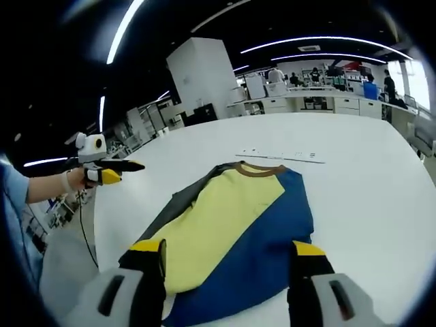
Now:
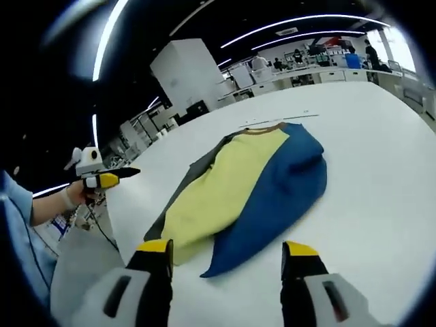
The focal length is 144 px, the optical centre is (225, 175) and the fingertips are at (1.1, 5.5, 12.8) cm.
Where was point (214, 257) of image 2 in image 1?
[174, 311]
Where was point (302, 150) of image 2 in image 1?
[291, 223]
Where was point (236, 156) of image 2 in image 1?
[221, 199]
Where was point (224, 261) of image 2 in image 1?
[183, 318]
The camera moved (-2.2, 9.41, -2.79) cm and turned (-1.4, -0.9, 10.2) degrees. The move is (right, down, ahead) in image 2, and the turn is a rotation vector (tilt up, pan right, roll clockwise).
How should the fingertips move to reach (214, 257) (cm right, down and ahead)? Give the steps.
Match in image 1: (174, 311)
Lens distortion: too large to triangulate
Estimated depth ≈ 15.7 cm
Right of the camera ≈ -1.4 cm
Down from the camera ≈ 10.1 cm
From the fingertips = (right, down, depth) − fingertips = (-1.4, 10.1, 15.7) − (1.1, 5.5, 12.8) = (-2.5, 4.6, 2.9) cm
Between the fingers? no
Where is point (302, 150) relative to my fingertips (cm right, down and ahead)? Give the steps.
Match in image 1: (291, 223)
Lens distortion: too large to triangulate
Estimated depth ≈ 22.4 cm
Right of the camera ≈ 13.5 cm
Down from the camera ≈ -4.3 cm
From the fingertips = (right, down, depth) − fingertips = (13.5, -4.3, 22.4) − (1.1, 5.5, 12.8) = (12.4, -9.8, 9.6) cm
Between the fingers? no
